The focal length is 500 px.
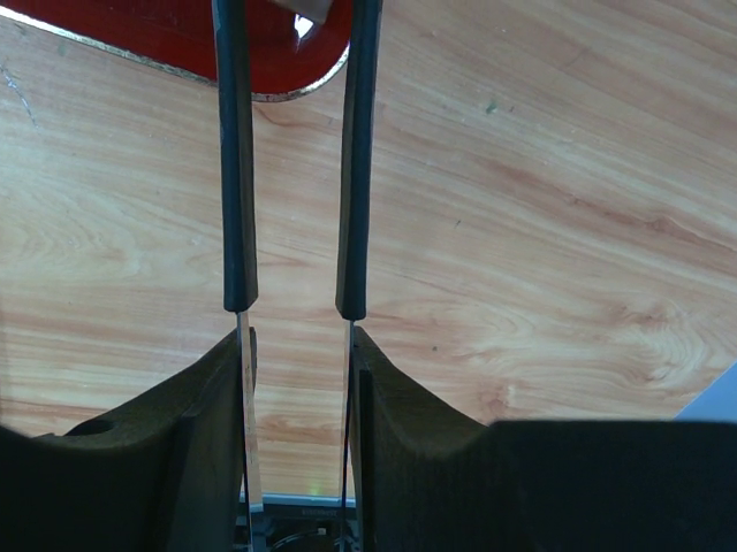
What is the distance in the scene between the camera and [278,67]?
164mm

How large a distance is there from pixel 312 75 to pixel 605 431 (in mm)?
154

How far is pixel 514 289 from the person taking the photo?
0.273 metres

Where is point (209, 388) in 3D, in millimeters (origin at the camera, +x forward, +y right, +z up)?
(92, -30, -21)

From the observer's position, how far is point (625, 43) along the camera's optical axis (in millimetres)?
206

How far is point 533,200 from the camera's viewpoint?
0.242m

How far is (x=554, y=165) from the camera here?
23.3 cm

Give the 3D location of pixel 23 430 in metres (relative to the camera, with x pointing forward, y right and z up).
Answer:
(0.251, -0.188, -0.085)

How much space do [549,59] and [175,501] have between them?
205mm

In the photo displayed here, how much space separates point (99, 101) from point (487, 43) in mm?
146

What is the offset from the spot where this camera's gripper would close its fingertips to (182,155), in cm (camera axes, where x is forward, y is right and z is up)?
(4.0, -5.2, 6.6)

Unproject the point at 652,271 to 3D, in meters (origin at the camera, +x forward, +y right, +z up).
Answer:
(0.291, 0.157, 0.002)

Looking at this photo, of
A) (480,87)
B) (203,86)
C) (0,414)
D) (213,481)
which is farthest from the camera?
(0,414)

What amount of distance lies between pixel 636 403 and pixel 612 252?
15.2 centimetres

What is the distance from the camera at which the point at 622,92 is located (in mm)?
219

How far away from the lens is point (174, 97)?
174 mm

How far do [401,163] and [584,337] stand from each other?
174mm

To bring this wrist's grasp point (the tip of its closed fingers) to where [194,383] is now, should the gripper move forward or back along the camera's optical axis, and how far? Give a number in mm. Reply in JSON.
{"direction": "back", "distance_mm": 53}

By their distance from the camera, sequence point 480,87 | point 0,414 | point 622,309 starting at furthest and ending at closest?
point 622,309 > point 0,414 > point 480,87

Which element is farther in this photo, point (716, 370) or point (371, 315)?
point (716, 370)

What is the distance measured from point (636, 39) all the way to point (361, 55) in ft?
0.500

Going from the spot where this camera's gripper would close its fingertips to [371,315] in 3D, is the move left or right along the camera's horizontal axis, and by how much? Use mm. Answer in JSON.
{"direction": "right", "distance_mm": 22}

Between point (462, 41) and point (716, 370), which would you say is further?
point (716, 370)

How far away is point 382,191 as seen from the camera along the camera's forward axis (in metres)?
0.219

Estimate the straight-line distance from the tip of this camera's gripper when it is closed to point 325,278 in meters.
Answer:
0.094

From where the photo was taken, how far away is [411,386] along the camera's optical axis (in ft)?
0.320

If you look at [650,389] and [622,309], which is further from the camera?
[650,389]
